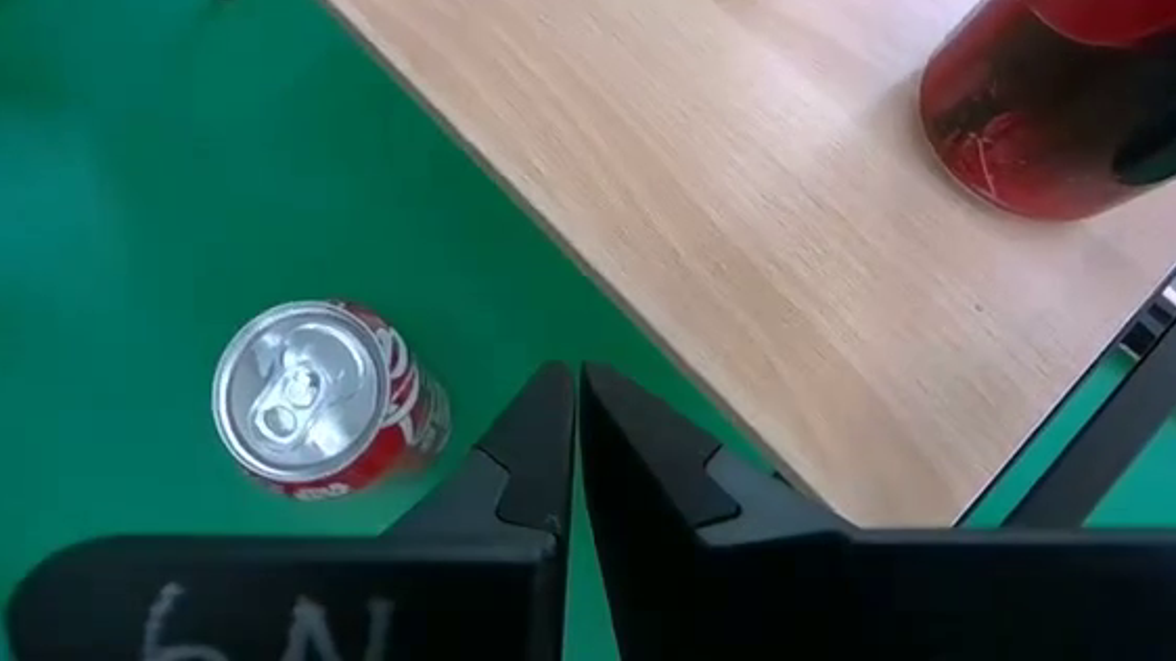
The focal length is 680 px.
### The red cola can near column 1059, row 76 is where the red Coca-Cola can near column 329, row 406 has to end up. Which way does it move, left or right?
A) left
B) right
B) right

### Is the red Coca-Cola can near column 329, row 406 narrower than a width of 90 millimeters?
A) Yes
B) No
A) Yes

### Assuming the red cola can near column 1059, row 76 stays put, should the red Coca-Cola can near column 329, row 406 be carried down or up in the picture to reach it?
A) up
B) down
A) up

